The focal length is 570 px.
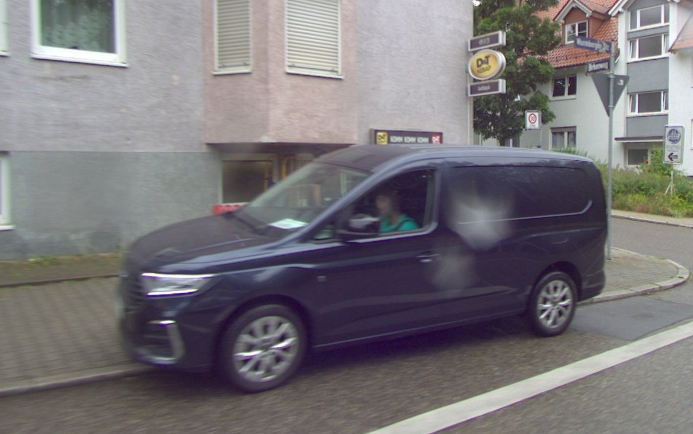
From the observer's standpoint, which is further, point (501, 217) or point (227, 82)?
point (227, 82)

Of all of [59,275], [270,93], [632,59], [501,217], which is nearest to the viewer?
[501,217]

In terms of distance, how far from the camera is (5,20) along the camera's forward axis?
8.12 meters

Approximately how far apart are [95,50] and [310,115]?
3325mm

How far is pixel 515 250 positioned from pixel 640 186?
53.0 feet

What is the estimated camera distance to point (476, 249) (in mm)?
5023

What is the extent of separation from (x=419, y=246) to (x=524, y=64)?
2417 centimetres

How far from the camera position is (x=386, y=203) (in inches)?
204

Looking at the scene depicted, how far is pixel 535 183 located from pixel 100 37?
725 centimetres

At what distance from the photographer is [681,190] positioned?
58.2 ft

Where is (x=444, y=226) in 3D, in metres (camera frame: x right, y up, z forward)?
(0.84, -0.08, 4.81)

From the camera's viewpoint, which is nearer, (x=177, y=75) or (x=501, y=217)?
(x=501, y=217)

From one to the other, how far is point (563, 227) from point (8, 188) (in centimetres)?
739

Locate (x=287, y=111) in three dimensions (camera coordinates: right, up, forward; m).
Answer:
(-0.94, 1.67, 9.32)

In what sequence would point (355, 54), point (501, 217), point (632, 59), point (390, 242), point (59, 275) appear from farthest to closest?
point (632, 59) > point (355, 54) > point (59, 275) > point (501, 217) > point (390, 242)

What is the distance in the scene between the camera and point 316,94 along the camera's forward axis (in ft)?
31.5

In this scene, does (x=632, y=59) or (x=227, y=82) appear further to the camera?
(x=632, y=59)

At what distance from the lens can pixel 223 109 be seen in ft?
31.3

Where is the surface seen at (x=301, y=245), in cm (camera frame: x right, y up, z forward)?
(-32, -20, 423)

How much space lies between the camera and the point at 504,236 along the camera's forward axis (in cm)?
514

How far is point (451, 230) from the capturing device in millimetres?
4892

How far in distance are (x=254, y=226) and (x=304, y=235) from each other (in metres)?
0.52

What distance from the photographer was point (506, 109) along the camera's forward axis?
26998 mm
